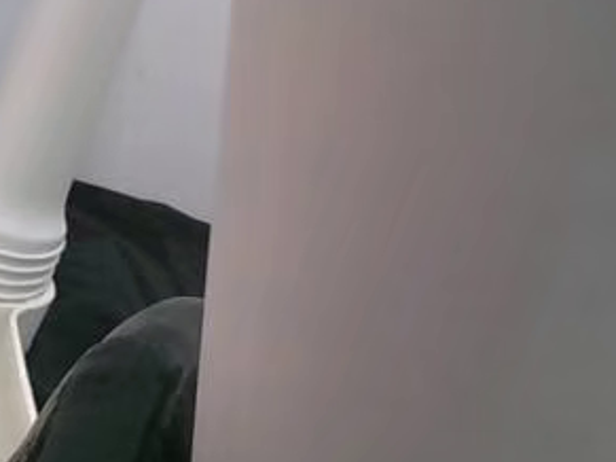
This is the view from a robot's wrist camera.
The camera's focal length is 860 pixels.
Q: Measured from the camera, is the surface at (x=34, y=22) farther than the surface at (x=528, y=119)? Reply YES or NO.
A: YES
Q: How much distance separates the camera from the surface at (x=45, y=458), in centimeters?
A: 6.0 cm
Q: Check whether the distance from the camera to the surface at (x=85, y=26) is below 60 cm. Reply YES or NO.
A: YES
